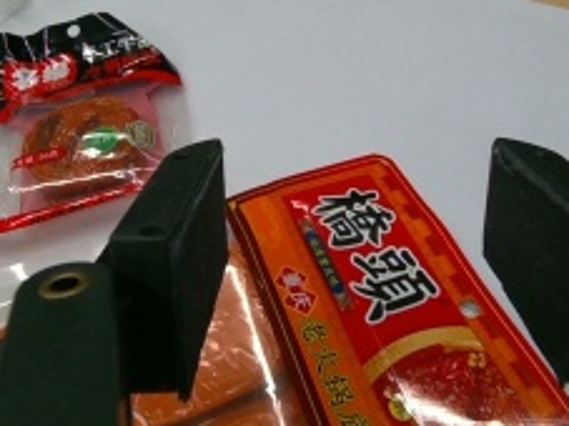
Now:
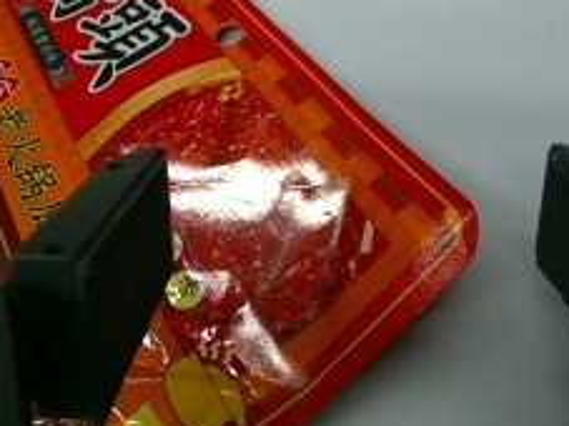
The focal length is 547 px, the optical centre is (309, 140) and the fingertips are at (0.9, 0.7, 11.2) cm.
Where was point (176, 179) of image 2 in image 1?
[442, 421]
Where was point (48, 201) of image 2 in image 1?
[349, 411]
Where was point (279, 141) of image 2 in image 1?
[517, 415]
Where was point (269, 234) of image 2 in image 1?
out of view
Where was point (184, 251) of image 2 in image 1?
out of view
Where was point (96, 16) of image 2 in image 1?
[365, 255]
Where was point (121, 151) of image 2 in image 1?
[397, 384]
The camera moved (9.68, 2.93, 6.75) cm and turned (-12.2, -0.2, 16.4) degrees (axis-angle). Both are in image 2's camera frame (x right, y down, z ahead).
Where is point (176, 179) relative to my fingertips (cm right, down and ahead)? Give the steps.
In image 1: (442, 421)
Lens distortion: small
Corrected for the turn = (442, 421) rotated by (12.2, 0.2, -16.4) degrees = (487, 244)
Parallax in x = 487 - 176 = 311 px
Pixels from centre = 487 - 309 = 178 px
Depth = (focal length * move right - pixels from centre * move ahead) / parallax = (547 * 9.68 - 178 * 6.75) / 311 = (5294.96 - 1201.5) / 311 = 4093.46 / 311 = 13.2 cm
Right of the camera = (x - centre x) * depth / focal length = (176 - 309) * 13.2 / 547 = -3.2 cm
Down from the camera = (y - centre y) * depth / focal length = (179 - 140) * 13.2 / 547 = 0.9 cm
From the fingertips = (right, down, depth) - fingertips = (-3.2, 0.9, 13.2) - (0.9, 0.7, 11.2) = (-4.1, 0.2, 2.0) cm
Between the fingers? no
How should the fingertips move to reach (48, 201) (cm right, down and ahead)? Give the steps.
In image 1: (349, 411)
Lens distortion: small
Corrected for the turn = (349, 411) rotated by (12.2, 0.2, -16.4) degrees = (402, 259)
Parallax in x = 402 - 48 = 354 px
Pixels from centre = 402 - 309 = 93 px
Depth = (focal length * move right - pixels from centre * move ahead) / parallax = (547 * 9.68 - 93 * 6.75) / 354 = (5294.96 - 627.75) / 354 = 4667.21 / 354 = 13.2 cm
Right of the camera = (x - centre x) * depth / focal length = (48 - 309) * 13.2 / 547 = -6.3 cm
Down from the camera = (y - centre y) * depth / focal length = (201 - 140) * 13.2 / 547 = 1.5 cm
From the fingertips = (right, down, depth) - fingertips = (-6.3, 1.5, 13.2) - (0.9, 0.7, 11.2) = (-7.2, 0.8, 2.0) cm
Between the fingers? no
